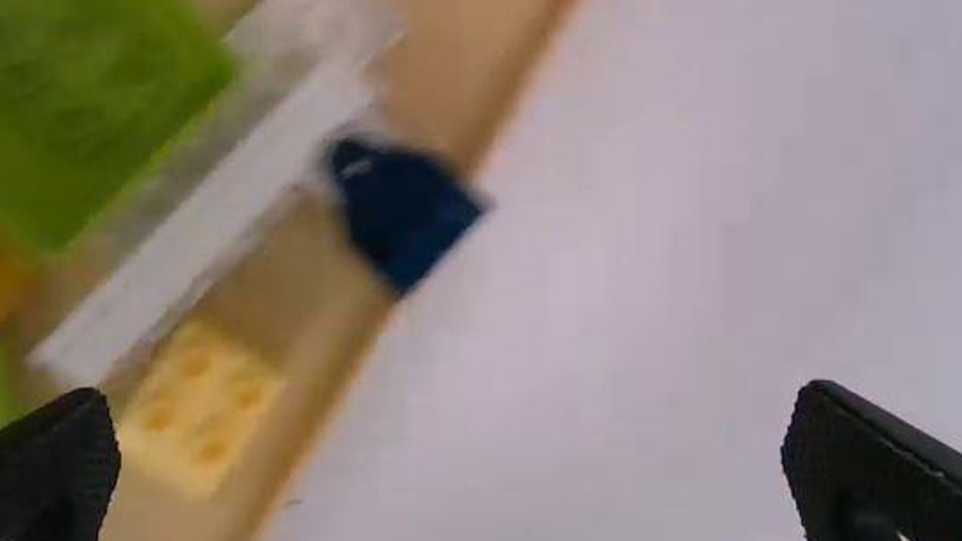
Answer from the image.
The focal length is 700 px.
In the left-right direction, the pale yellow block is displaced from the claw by 6.8 centimetres to the left.
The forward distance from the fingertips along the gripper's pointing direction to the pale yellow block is 6.9 centimetres.
